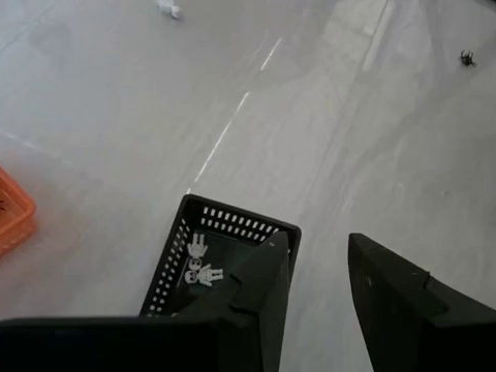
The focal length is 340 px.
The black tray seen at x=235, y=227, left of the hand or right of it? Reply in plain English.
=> Relative to the end effector, the black tray seen at x=235, y=227 falls on the left.
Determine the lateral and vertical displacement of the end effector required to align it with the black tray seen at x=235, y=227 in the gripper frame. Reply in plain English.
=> The in-plane displacement from the gripper axis to the black tray seen at x=235, y=227 amounts to 0.064 meters left and 0.092 meters down.
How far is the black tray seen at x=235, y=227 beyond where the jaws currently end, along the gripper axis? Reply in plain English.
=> The approach depth from the fingertips to the black tray seen at x=235, y=227 is about 0.199 meters.
